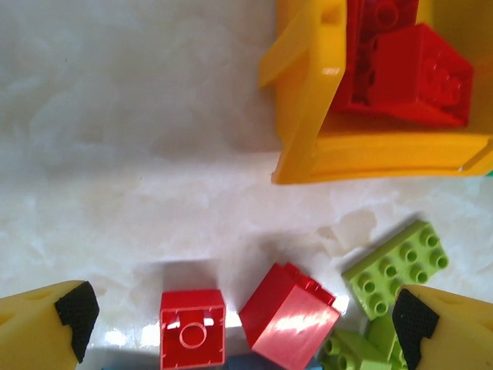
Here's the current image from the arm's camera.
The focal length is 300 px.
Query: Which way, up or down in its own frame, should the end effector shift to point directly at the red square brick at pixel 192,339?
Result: down
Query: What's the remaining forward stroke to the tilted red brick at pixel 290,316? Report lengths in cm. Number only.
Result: 3.6
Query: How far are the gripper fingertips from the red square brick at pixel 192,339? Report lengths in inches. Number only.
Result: 2.9
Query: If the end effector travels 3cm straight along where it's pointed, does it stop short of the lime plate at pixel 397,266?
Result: Yep.
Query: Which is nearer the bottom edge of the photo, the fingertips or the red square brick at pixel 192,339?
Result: The red square brick at pixel 192,339.
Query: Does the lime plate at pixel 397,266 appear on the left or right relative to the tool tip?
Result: right
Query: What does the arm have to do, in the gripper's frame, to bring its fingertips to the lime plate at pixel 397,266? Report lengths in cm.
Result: 9.3 to the right, 5.1 down, 7.4 forward
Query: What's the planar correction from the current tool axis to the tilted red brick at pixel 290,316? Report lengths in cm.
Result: 2.3 to the right, 4.9 down
